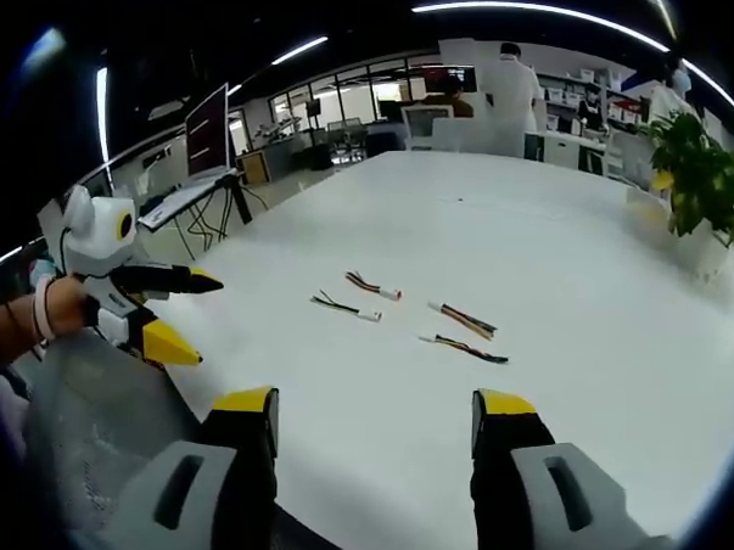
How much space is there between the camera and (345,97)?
17.148ft

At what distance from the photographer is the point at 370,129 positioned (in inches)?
176.74

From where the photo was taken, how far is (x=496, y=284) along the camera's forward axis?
29.6cm

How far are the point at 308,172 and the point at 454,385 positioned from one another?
205.29 inches

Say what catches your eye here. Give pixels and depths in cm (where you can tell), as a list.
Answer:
- table [385, 228]: 46.4 cm
- plant [699, 179]

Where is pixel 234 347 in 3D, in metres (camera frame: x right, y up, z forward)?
(-0.165, -0.089, 0.280)

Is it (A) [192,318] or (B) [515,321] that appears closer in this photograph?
(B) [515,321]

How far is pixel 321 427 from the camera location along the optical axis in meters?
0.189

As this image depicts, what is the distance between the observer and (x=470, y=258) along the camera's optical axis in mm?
349

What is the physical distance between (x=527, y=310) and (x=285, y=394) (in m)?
0.274

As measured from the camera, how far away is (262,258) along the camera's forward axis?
45.5cm

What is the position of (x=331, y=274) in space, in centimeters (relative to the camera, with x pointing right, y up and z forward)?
(-5.1, 0.1, 37.2)

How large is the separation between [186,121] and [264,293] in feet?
2.550

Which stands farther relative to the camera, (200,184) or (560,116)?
(560,116)

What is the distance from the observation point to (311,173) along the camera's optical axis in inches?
183.92

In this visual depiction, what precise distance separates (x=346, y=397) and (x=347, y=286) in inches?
6.36

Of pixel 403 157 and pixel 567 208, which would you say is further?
pixel 403 157

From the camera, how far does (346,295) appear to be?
12.93 inches
